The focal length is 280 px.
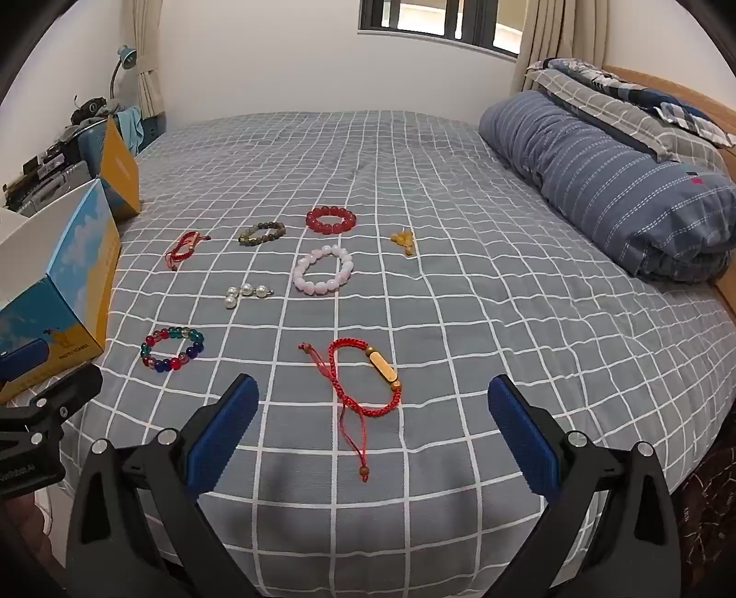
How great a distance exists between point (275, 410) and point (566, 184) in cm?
62.6

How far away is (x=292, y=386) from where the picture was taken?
19.8cm

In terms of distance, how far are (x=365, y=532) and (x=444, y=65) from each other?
53.51 inches

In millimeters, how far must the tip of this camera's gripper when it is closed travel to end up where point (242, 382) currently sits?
62

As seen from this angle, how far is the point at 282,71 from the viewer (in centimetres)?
86.0

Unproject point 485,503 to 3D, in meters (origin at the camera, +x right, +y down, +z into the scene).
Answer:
(0.072, 0.135, 0.142)

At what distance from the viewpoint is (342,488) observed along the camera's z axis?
5.82 inches

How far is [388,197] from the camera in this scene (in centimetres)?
48.0

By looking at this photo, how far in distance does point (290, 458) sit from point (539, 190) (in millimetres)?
804

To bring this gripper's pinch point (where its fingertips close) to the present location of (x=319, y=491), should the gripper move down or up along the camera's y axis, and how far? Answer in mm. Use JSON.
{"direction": "down", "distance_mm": 83}

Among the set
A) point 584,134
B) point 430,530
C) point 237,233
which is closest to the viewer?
point 430,530

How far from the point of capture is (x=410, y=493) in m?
0.150

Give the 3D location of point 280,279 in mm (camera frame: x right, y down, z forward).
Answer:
(-99, -21, 284)

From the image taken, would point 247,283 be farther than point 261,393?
Yes

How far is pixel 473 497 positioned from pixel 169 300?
33.4 cm

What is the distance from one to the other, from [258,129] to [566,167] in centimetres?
99.5

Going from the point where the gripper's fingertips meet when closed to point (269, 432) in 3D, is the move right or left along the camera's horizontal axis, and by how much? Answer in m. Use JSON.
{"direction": "left", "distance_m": 0.073}

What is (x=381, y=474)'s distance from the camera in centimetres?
15.8

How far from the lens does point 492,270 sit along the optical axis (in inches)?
12.84

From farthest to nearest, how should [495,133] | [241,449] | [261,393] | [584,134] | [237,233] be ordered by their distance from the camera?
1. [495,133]
2. [584,134]
3. [237,233]
4. [261,393]
5. [241,449]

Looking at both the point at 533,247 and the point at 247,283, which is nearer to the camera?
the point at 247,283

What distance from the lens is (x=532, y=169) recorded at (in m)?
0.626

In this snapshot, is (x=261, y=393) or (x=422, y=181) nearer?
(x=261, y=393)

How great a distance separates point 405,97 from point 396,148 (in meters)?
0.437

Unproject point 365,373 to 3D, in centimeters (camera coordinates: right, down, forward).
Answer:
(-0.9, 5.8, 21.7)

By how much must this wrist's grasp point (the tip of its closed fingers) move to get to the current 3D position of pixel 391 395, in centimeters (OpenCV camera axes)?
(1.0, 3.6, 7.6)

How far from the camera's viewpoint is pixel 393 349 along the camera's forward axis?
0.237m
